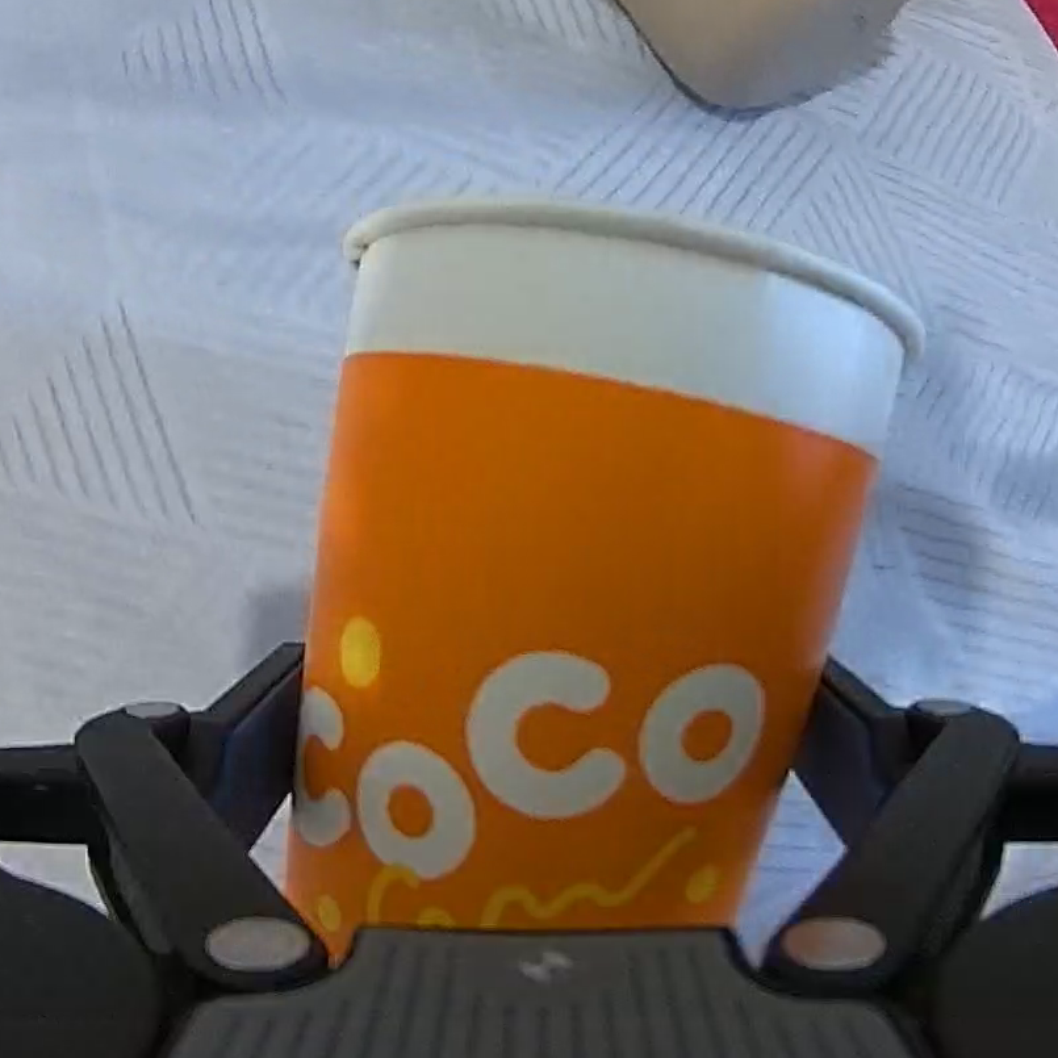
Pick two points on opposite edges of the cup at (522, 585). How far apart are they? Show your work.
True span ~ 5.8 cm
Opposite edges: (317, 565), (835, 617)
Apparent span = sqrt((835 - 317)**2 + (617 - 565)**2) = 521 px
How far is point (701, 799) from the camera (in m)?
0.094
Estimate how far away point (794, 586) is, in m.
0.097
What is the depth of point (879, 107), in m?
0.274
